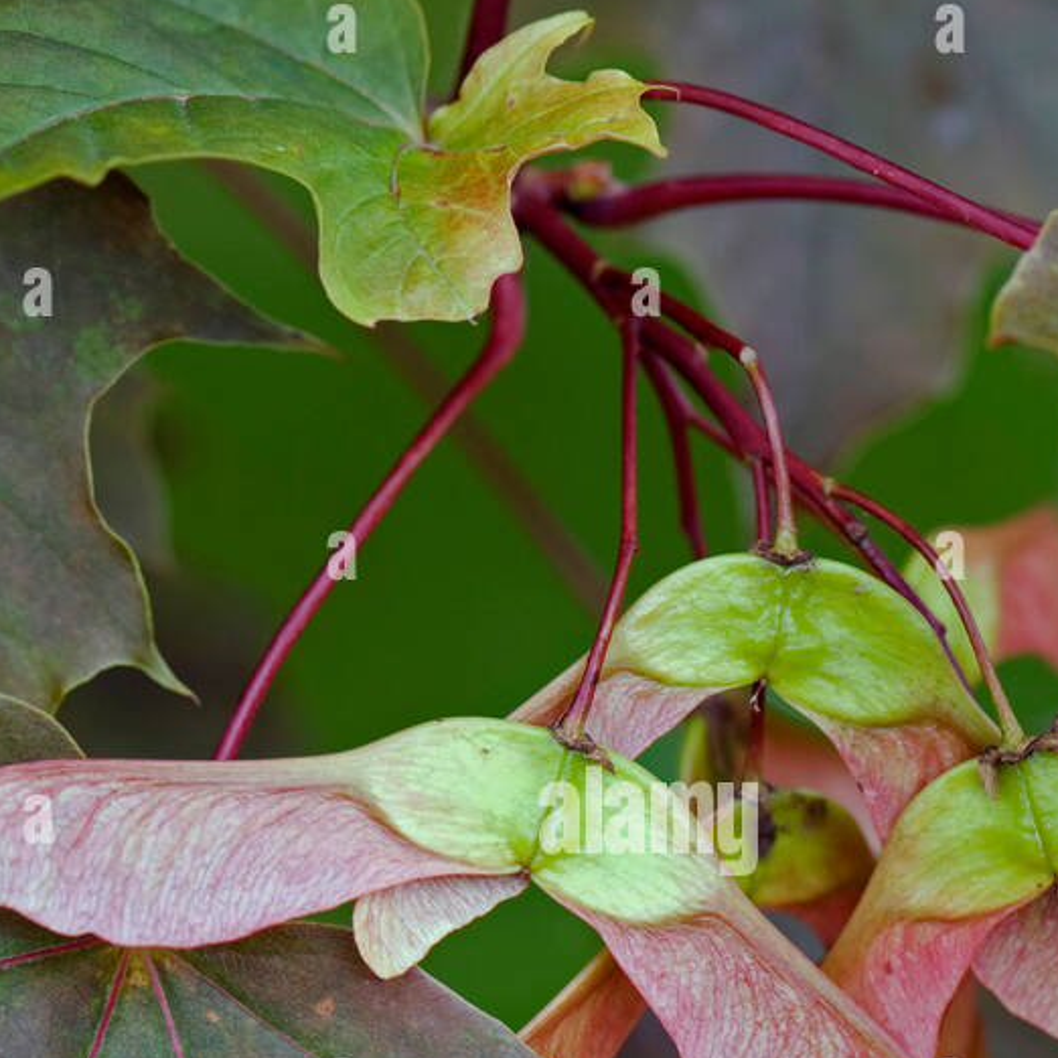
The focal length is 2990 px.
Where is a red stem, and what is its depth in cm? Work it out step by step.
Position in the image: (386, 495)
Endpoints: (217, 759), (523, 294)
Span in the image = √((523 - 217)² + (759 - 294)²) = 557 px
Actual span ≈ 4.2 cm
Depth = focal length · actual span / span in the image = 2990 · 4.2 / 557 = 22.5 cm
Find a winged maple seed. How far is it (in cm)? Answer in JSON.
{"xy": [473, 862], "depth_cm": 19.4}
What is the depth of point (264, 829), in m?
0.192
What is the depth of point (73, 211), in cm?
21.3
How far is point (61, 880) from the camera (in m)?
0.190
